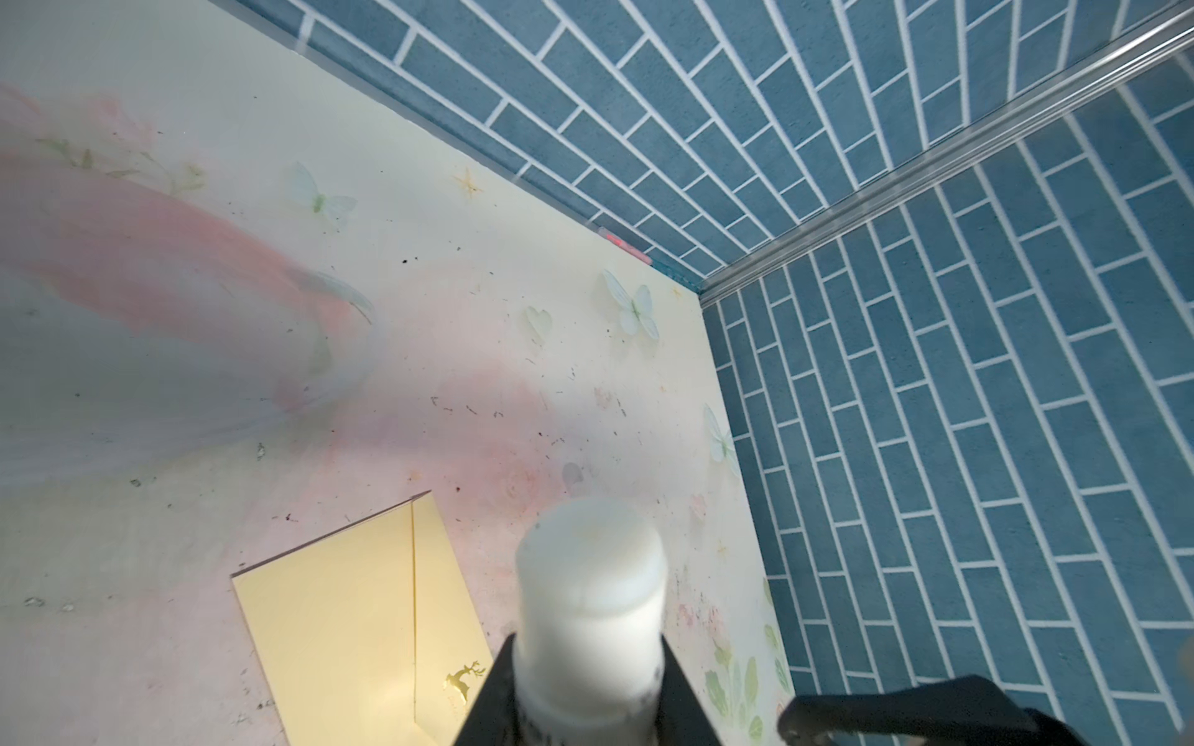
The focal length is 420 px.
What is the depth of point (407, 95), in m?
0.392
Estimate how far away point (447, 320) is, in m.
0.339
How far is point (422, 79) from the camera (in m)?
0.382
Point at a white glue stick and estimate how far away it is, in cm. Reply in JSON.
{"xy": [591, 582], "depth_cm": 5.7}
